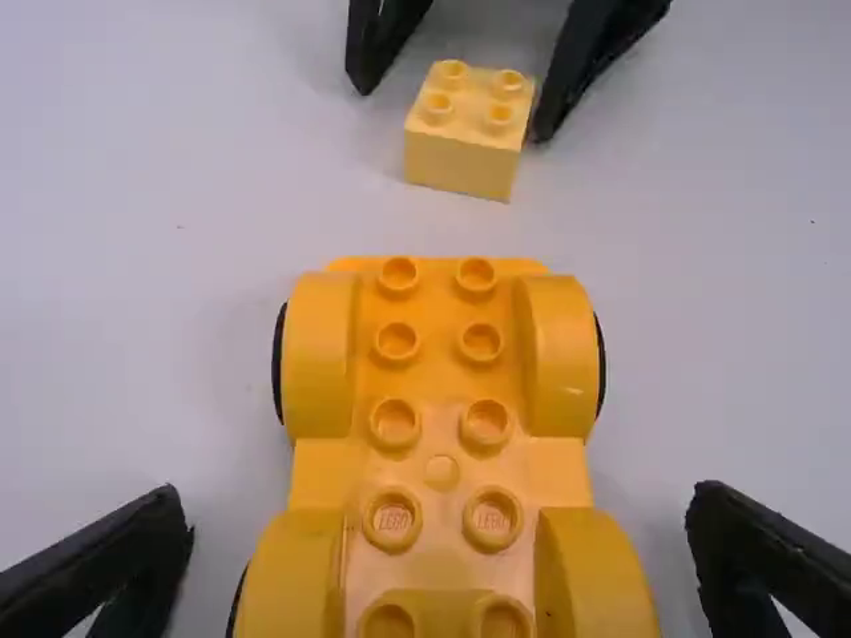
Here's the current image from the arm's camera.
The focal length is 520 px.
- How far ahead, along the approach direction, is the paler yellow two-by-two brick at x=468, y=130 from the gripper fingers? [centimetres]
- 8.1 centimetres
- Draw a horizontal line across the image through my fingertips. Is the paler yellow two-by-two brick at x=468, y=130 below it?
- no
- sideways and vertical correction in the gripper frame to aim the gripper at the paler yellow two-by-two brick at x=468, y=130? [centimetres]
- right 0.8 centimetres / up 5.8 centimetres
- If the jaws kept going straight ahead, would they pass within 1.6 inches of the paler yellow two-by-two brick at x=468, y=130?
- no
